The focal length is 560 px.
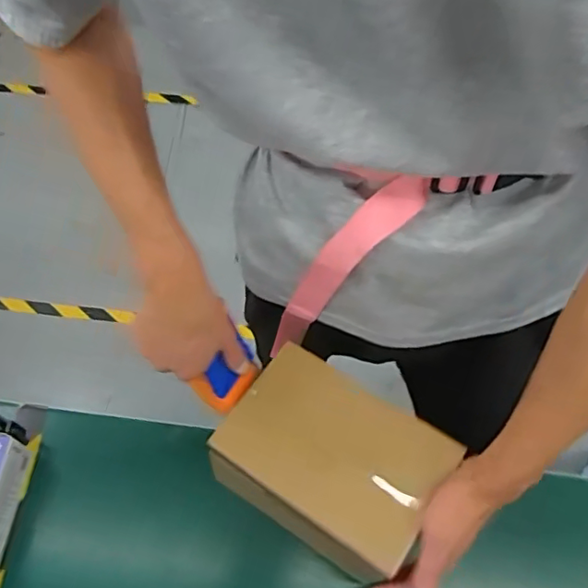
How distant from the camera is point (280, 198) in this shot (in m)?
0.476

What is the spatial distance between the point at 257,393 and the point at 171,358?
10.0cm

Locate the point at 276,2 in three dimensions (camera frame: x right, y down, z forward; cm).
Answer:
(-1.0, -14.4, 28.6)

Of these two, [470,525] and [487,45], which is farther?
[470,525]

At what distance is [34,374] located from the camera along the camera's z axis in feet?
5.417

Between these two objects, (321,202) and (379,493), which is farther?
(379,493)

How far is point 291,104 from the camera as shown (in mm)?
335

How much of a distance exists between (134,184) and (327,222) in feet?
0.513

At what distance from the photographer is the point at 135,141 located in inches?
17.21

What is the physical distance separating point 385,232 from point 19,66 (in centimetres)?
207.8

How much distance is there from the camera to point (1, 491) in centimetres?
58.0

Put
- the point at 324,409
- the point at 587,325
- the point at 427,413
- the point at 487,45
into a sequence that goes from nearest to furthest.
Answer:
the point at 487,45 < the point at 587,325 < the point at 324,409 < the point at 427,413

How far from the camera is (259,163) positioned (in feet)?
1.573

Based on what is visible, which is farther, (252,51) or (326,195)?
(326,195)

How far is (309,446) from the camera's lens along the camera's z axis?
1.731 ft

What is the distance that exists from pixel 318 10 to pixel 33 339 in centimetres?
167.4

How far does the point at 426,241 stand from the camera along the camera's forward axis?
17.04 inches

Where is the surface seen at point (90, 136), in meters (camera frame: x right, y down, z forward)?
(-0.158, -0.121, 0.424)

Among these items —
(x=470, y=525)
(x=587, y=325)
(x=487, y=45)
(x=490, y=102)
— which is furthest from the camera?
(x=470, y=525)

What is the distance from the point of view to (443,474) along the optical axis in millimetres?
513

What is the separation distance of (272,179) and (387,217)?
105mm

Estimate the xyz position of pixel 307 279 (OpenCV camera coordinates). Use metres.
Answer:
(0.010, -0.012, 0.509)

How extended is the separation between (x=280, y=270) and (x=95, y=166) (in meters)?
0.190
